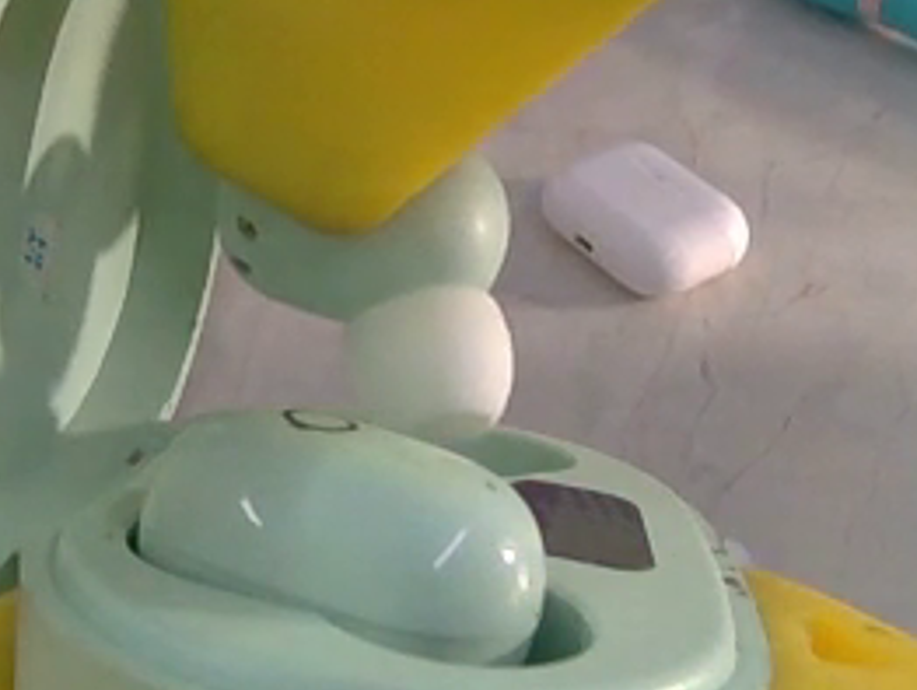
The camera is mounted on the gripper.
1. To widen the gap between the seated bud seen at (344, 544) and the small white bud seen at (645, 218) by nudging only the small white bud seen at (645, 218), which side of the small white bud seen at (645, 218) do you touch, left or right, in the camera's view?
left
2. If someone wrongly assumed the seated bud seen at (344, 544) and the small white bud seen at (645, 218) were equally far from the camera, would they underestimate or overestimate how big the seated bud seen at (344, 544) is compared with the small white bud seen at (645, 218)?
overestimate
3. In a largest-first ranking, would it be wrong to place the small white bud seen at (645, 218) ahead of the seated bud seen at (344, 544)?
no
4. Someone named the side of the small white bud seen at (645, 218) that the seated bud seen at (344, 544) is on and got it wrong. Which side did they name, right or left?
right
5. If the length of the small white bud seen at (645, 218) is found by multiplying the length of the seated bud seen at (344, 544) by some factor, would a factor bigger than 1 be wrong?
no
